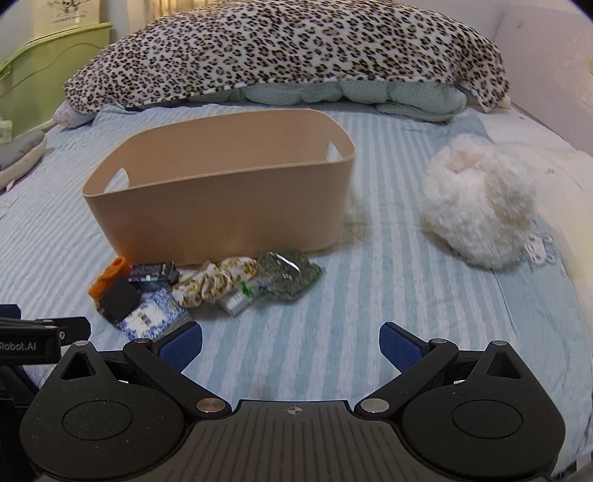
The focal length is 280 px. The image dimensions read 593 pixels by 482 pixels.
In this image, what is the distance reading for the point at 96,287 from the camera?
0.238 metres

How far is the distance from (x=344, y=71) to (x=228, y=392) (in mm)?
755

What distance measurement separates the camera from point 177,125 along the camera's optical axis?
362 mm

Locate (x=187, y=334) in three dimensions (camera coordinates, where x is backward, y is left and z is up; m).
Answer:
(-0.109, 0.048, -0.040)

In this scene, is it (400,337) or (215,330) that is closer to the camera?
(400,337)

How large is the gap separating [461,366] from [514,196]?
0.832 ft

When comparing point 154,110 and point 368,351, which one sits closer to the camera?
point 368,351

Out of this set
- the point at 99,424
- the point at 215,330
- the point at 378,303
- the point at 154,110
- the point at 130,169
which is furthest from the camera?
the point at 154,110

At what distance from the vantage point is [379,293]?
0.276 m

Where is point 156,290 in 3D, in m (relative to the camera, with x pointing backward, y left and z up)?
(-0.271, 0.152, -0.051)

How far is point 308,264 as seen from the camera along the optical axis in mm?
283

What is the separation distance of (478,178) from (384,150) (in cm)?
25.8

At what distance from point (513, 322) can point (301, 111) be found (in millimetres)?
396

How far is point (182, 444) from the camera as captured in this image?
4.1 cm

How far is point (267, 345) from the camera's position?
235 mm

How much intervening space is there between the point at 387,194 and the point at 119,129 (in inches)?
30.79

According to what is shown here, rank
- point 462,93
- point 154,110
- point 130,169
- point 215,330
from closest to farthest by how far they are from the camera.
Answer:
point 215,330 → point 130,169 → point 462,93 → point 154,110

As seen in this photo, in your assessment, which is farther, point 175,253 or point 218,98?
point 218,98

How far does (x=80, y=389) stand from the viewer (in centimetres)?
4.8

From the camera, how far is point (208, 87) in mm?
720

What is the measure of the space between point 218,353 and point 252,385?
0.146 ft

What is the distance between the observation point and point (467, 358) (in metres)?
0.077

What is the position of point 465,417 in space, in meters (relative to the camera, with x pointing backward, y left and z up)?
(-0.044, -0.038, -0.039)
